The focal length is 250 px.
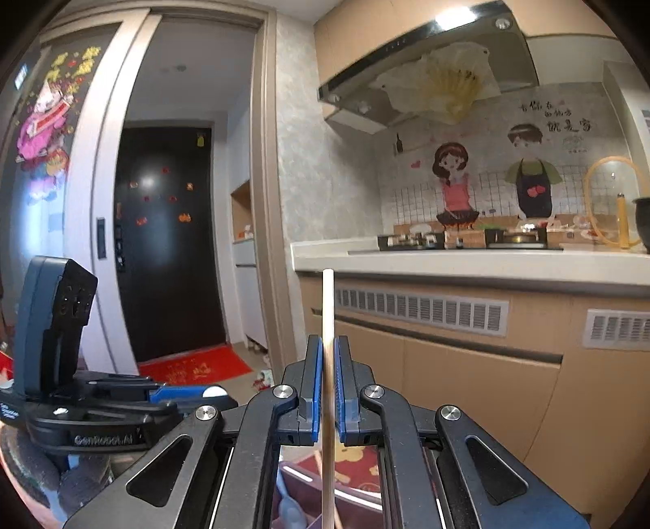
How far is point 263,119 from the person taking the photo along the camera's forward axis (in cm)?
89.2

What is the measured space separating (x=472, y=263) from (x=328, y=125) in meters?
1.02

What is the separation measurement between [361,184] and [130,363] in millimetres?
1354

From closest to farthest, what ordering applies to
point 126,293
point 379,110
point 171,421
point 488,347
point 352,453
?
1. point 171,421
2. point 488,347
3. point 352,453
4. point 379,110
5. point 126,293

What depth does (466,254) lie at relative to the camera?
0.48 meters

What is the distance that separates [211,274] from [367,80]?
2031mm

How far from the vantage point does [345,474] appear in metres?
0.77

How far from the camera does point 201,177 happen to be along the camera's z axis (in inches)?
80.39

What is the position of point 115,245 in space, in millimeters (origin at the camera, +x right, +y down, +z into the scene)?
(-1844, -268, 1597)

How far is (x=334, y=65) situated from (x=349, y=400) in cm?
146.5

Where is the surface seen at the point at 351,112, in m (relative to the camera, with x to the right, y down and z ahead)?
(0.123, -0.803, 1.039)

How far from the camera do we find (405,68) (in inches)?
25.40

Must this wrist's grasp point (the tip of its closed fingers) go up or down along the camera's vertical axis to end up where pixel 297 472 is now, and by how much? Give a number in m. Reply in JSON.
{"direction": "down", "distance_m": 0.205}

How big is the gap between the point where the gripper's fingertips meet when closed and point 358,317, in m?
0.69

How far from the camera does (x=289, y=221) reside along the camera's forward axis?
1004 millimetres

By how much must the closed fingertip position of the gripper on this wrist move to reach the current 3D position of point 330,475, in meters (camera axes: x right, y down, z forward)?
(0.001, 0.071, -0.025)

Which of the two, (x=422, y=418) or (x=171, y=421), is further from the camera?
(x=171, y=421)

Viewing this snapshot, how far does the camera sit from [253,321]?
2.01m

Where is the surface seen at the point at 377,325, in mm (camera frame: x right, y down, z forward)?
(157, 153, 748)

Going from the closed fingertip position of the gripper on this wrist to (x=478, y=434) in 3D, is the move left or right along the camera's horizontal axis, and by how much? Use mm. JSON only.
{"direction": "right", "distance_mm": 44}

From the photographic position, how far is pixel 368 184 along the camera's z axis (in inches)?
51.17

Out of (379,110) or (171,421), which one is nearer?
(171,421)

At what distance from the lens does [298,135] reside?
1.00 metres

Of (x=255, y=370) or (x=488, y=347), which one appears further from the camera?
(x=255, y=370)

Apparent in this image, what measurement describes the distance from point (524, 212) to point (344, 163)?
89.0cm

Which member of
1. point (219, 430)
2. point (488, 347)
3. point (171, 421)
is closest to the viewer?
point (219, 430)

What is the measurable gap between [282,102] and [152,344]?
7.191 ft
